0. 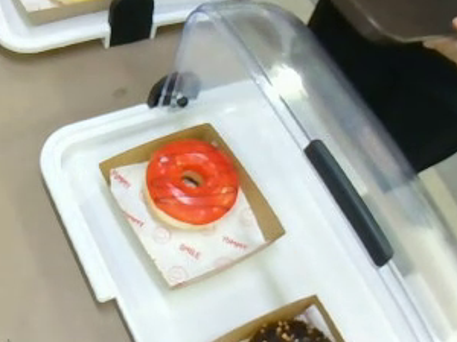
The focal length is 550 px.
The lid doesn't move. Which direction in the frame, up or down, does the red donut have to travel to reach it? Up
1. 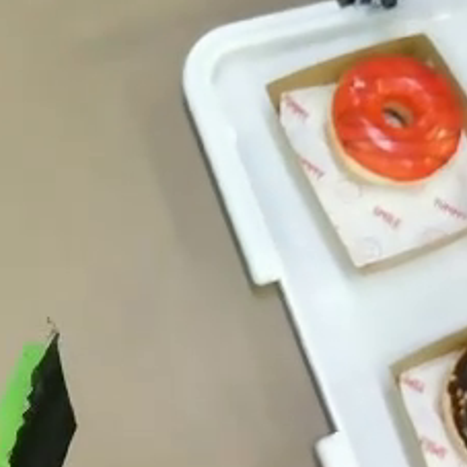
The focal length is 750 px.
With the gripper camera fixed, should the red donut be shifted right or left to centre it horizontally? Left
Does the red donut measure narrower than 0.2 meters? Yes
